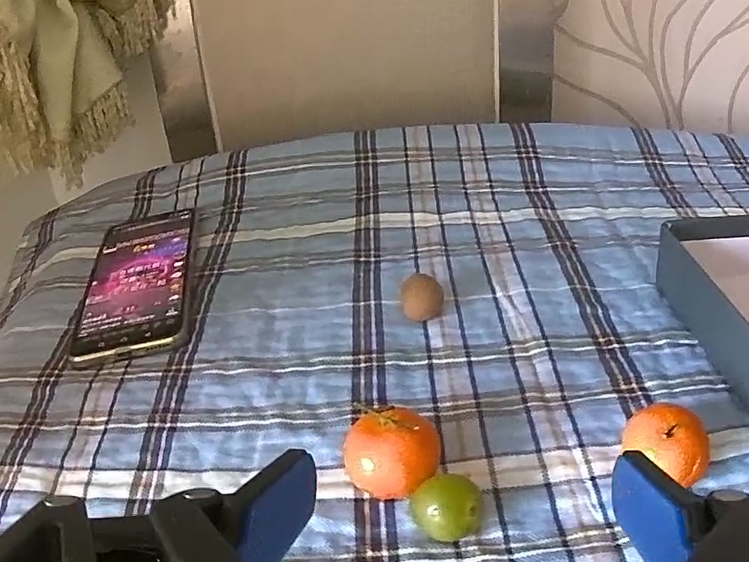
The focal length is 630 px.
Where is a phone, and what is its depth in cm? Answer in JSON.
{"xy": [136, 288], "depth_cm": 36.5}
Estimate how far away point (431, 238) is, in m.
0.41
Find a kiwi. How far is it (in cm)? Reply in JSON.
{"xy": [423, 297], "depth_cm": 33.9}
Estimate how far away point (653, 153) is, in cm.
50.0
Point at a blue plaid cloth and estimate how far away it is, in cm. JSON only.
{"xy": [316, 377], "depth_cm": 31.0}
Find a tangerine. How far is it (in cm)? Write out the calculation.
Location: (392, 450)
Opposite edges: (343, 460), (441, 446)
Span in the image = √((441 - 343)² + (460 - 446)²) = 99 px
Real span ≈ 3.9 cm
Distance from the camera = focal length · real span / span in the image = 630 · 3.9 / 99 = 24.8 cm
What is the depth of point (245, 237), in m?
0.42
